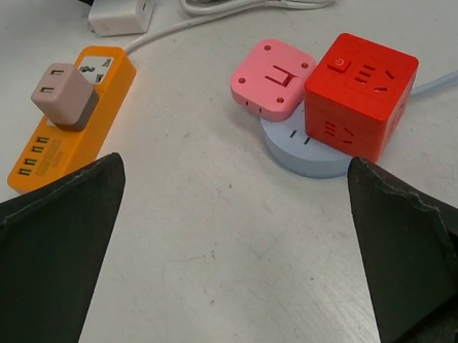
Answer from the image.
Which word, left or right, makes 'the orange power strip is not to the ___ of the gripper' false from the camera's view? left
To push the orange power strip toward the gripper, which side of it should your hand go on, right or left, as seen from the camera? left
